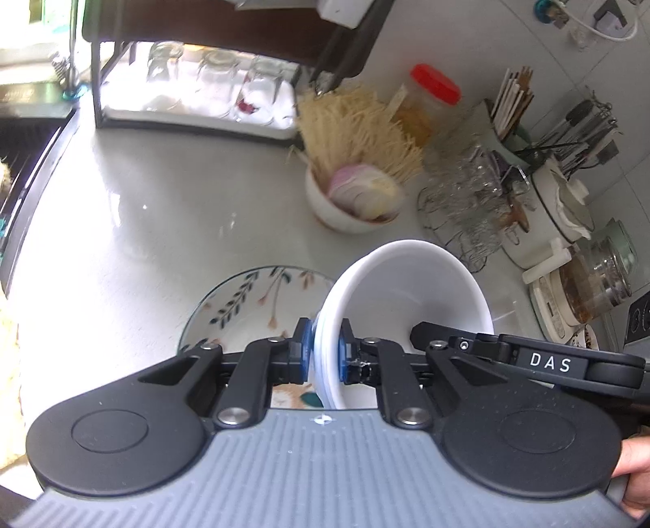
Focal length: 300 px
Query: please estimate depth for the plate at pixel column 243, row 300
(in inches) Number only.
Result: 9.6
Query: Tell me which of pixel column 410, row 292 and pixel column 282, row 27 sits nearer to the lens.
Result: pixel column 410, row 292
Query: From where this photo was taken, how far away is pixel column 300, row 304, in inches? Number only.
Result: 10.6
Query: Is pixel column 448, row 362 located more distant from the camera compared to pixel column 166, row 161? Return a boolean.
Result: False
